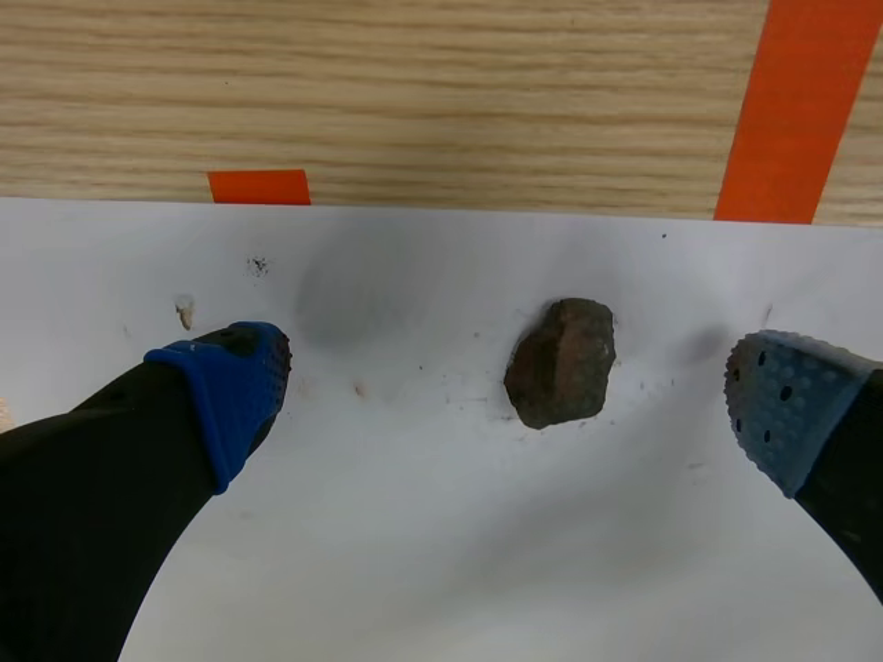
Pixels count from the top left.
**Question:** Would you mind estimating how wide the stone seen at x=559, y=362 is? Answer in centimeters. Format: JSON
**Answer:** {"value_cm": 2.1}

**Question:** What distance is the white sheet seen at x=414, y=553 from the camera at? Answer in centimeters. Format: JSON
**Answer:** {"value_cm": 15.5}

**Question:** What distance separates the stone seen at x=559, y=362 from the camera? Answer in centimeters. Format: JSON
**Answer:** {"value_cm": 10.6}

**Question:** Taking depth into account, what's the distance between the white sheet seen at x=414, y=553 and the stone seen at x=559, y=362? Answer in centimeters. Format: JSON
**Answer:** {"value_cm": 8.1}

